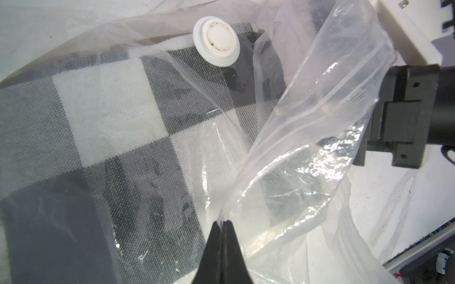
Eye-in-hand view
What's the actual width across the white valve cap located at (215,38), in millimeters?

47 millimeters

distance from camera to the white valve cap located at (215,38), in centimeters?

17.1 centimeters

